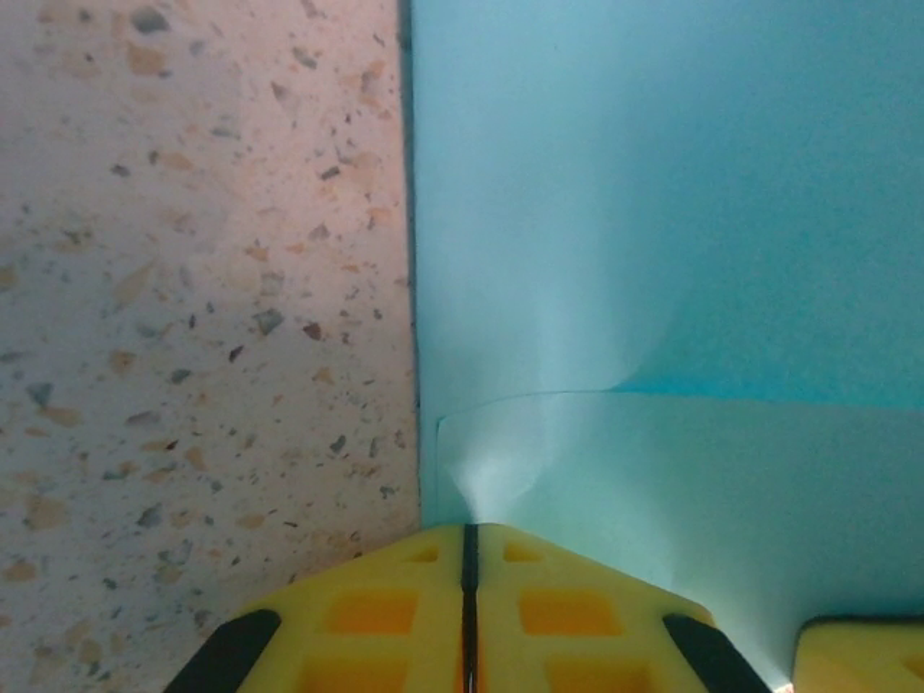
In your own frame, how far and which ways do you need to move to touch the light-blue paper at x=669, y=191? Right 2.8 centimetres, up 5.6 centimetres, forward 1.6 centimetres.
